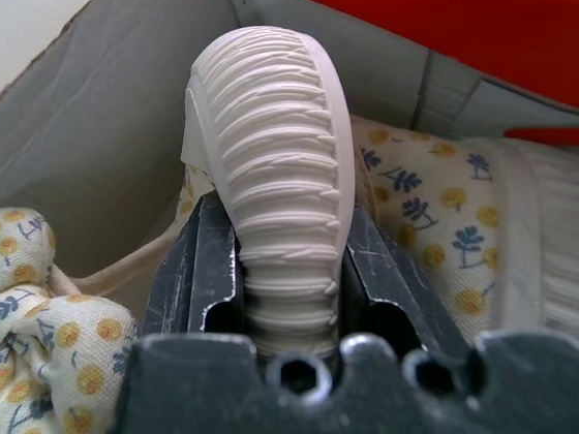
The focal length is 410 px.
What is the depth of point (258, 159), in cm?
6.8
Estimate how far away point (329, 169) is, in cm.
6.7
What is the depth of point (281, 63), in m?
0.075
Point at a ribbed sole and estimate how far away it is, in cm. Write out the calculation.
Location: (265, 95)
Edges: (244, 28), (334, 346)
Size in the image = sqrt((334 - 244)^2 + (346 - 28)^2) = 330 px
Physical size ≈ 6.3 cm
Depth = focal length * physical size / size in the image = 410 * 6.3 / 330 = 7.8 cm
